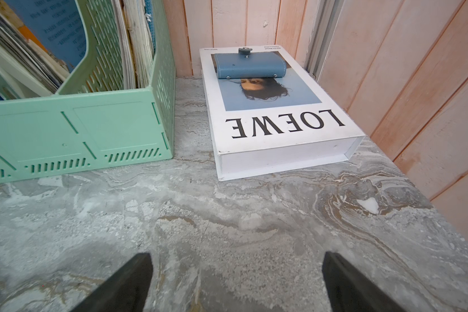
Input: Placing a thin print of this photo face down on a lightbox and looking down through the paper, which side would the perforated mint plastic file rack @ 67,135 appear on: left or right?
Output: right
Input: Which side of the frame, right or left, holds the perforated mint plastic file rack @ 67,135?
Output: left
